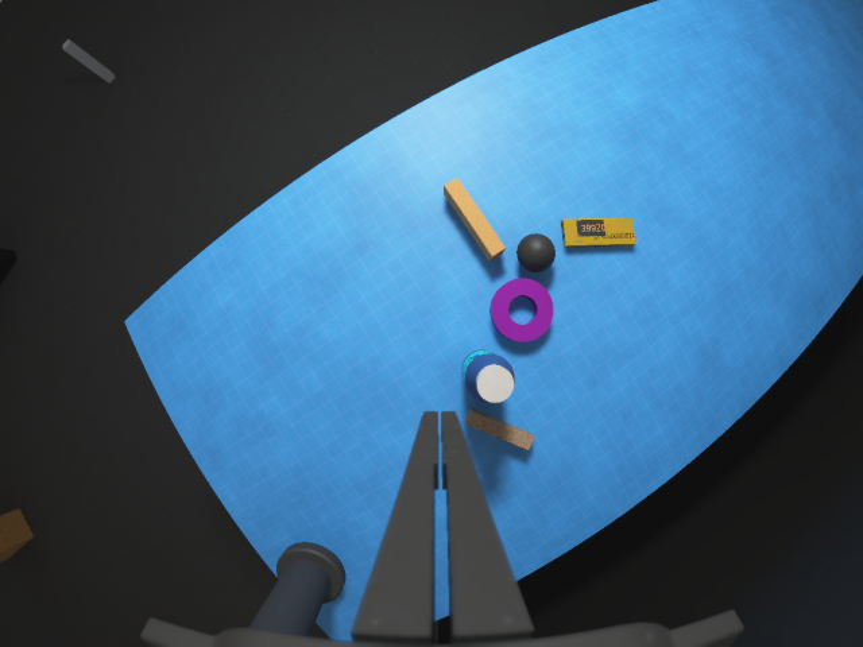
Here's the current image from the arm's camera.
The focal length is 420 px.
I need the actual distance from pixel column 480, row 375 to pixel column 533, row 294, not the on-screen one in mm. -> 150 millimeters
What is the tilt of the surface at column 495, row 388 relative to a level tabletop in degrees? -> 0 deg
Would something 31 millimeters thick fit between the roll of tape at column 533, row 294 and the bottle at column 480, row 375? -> no
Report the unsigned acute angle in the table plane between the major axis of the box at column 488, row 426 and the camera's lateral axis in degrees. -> 25 deg
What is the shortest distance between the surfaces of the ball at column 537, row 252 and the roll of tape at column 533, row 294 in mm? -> 8 millimeters
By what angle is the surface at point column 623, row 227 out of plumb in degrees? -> 90 deg
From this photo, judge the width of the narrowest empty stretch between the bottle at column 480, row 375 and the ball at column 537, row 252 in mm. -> 97 millimeters
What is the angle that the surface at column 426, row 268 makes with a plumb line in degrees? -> 90 deg
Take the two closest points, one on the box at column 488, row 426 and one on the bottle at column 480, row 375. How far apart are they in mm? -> 22 millimeters
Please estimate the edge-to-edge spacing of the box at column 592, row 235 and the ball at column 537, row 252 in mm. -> 19 millimeters
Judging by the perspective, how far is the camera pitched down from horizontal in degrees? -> 88 deg
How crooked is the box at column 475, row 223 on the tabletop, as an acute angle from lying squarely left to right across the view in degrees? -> 57 deg
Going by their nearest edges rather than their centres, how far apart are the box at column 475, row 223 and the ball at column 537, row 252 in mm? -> 13 millimeters
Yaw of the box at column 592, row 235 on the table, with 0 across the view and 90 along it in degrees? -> 4 deg
